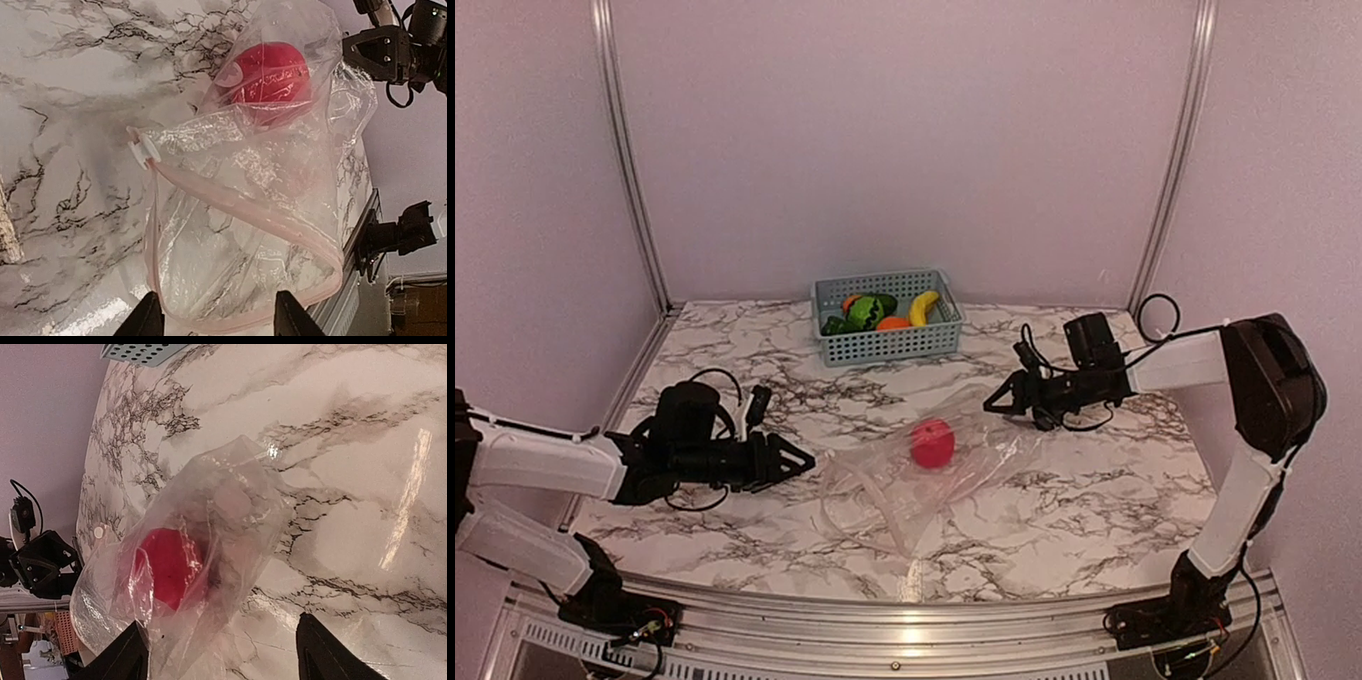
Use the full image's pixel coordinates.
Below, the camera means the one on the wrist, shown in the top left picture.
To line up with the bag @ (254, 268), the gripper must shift right.
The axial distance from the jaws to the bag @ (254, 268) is twelve centimetres.
